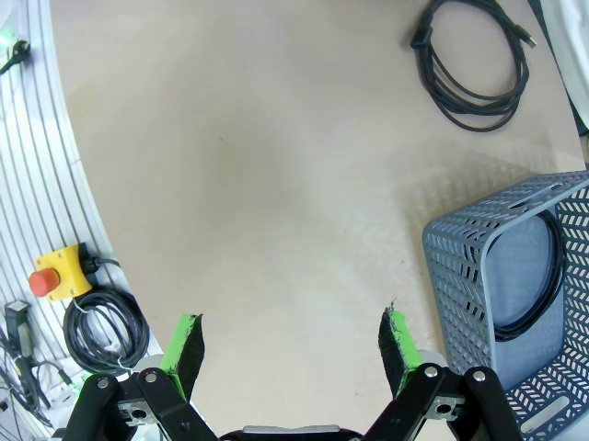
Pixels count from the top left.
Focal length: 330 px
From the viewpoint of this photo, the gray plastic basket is 32.9cm away.
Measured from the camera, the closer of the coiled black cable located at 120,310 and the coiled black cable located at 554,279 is the coiled black cable located at 554,279.
